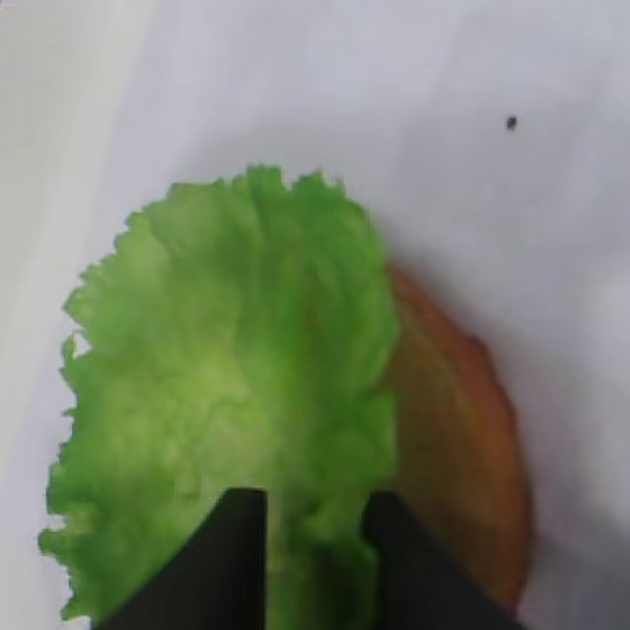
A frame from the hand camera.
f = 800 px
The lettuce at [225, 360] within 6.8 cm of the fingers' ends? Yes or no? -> Yes.
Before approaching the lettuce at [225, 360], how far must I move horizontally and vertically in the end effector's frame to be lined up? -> Left: 1.5 cm, up: 2.2 cm.
